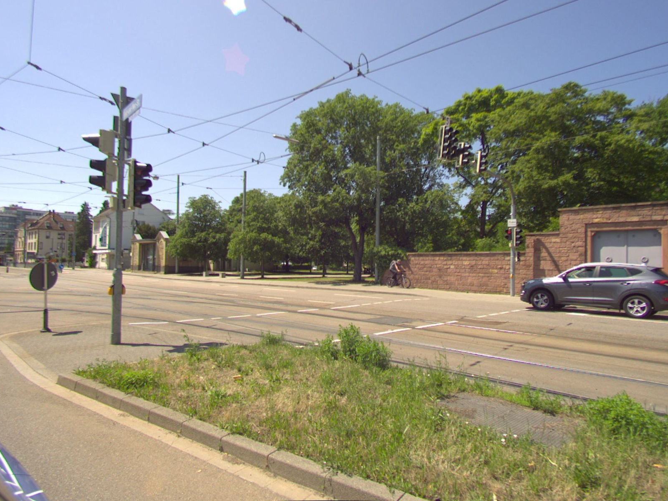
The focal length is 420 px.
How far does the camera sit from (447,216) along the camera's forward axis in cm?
2481

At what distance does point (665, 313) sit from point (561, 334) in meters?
4.69

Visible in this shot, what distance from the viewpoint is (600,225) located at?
58.4ft

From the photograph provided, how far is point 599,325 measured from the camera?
36.5 feet

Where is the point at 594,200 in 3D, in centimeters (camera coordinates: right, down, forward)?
(1391, -261, 2237)

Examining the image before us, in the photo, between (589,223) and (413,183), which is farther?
(413,183)

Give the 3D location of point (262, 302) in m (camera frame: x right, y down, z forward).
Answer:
(-3.19, 2.23, 18.48)

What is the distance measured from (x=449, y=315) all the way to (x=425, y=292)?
10.5m

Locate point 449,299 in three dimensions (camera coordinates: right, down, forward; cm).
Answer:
(556, 230, 2005)

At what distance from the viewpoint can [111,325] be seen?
34.4 ft

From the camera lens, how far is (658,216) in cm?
1638

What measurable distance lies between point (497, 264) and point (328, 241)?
2654 cm

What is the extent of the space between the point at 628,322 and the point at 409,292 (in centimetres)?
1287

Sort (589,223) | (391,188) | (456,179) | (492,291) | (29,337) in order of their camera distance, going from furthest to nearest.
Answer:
(456,179)
(391,188)
(492,291)
(589,223)
(29,337)

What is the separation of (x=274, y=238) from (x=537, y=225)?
27.0 meters

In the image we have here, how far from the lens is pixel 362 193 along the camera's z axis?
26331mm

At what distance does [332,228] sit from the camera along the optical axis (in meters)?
31.7

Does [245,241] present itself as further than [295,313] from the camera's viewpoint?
Yes

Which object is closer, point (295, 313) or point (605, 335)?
point (605, 335)

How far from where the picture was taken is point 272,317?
12.7 m

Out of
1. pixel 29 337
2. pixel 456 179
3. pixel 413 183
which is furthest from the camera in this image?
pixel 456 179

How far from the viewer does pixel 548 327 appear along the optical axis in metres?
10.4

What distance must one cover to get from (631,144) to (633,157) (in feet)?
2.96
